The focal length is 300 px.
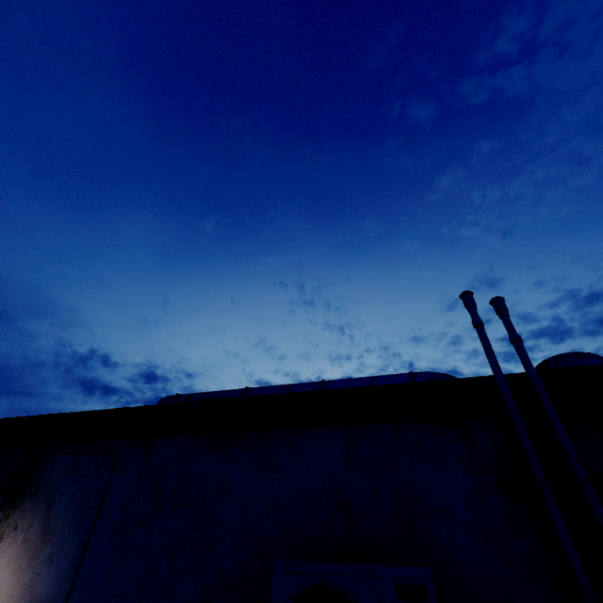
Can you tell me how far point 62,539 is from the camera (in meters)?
2.35

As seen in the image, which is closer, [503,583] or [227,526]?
[503,583]

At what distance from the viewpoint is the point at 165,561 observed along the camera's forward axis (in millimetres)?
2070

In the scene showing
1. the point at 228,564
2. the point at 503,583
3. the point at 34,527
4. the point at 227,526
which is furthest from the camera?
the point at 34,527

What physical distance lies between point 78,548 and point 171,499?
77cm

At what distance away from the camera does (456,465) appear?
195 centimetres

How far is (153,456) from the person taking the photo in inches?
100

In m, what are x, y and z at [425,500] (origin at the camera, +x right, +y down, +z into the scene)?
(0.77, 1.24, 1.88)

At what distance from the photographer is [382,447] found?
2.12 meters

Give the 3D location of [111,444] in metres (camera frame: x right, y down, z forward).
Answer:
(-1.72, 1.29, 2.73)

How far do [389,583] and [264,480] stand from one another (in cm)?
105

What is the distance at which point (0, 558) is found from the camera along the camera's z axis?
2.39 meters

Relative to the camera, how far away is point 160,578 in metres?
2.02

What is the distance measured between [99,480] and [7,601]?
871 millimetres

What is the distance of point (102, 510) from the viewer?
2396 mm

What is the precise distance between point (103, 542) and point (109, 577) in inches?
9.5

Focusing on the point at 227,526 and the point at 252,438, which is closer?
the point at 227,526

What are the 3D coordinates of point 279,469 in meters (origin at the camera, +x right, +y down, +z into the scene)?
(-0.16, 1.24, 2.22)

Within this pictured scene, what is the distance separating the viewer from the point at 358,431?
2.22 m

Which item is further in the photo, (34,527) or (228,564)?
(34,527)

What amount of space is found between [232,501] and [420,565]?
50.5 inches

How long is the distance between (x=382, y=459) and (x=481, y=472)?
606mm

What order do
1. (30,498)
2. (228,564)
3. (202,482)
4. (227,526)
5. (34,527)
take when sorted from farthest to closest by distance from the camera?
1. (30,498)
2. (34,527)
3. (202,482)
4. (227,526)
5. (228,564)
